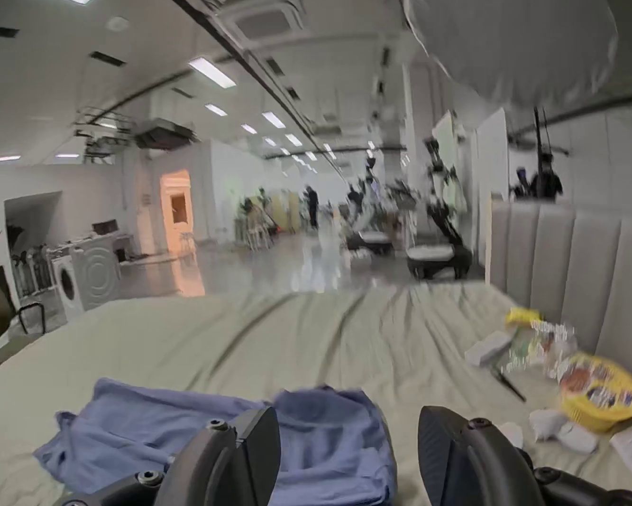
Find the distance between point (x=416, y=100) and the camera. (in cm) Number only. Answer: 535.2
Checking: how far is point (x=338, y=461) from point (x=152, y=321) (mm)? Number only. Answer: 894
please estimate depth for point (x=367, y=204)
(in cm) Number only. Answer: 410.8
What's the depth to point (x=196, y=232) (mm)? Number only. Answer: 7225
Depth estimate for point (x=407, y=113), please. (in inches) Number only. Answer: 220.0
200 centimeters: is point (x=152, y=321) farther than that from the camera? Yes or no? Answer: no
